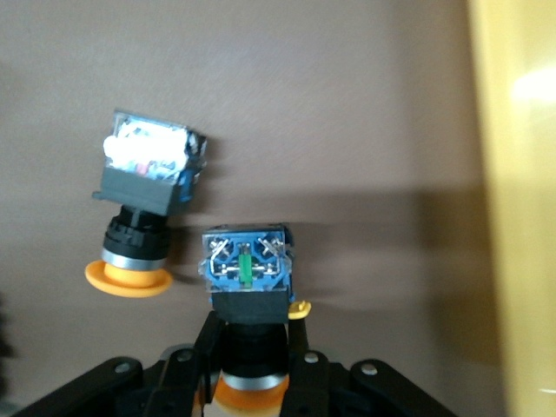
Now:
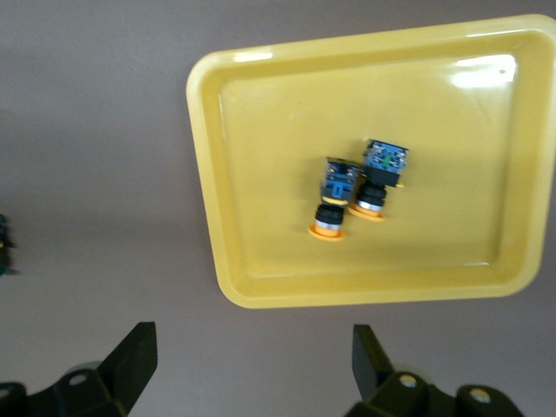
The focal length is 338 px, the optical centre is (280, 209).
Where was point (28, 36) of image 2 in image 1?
out of view
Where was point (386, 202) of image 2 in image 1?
out of view
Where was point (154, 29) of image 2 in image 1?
out of view
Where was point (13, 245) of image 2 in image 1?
[11, 352]
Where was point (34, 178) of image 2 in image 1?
[63, 207]
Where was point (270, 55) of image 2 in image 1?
out of view
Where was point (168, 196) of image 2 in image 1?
[355, 223]
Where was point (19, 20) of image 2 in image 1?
out of view
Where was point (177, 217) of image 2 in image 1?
[373, 268]
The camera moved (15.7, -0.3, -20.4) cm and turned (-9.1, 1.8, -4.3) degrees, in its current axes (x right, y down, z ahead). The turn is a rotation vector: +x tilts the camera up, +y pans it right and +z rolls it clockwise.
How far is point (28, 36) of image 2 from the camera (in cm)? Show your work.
In image 1: out of view, so can't triangulate
Estimated depth ≈ 33.5 cm
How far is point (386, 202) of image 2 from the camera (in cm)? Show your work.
In image 1: out of view, so can't triangulate
Estimated depth ≈ 35.9 cm
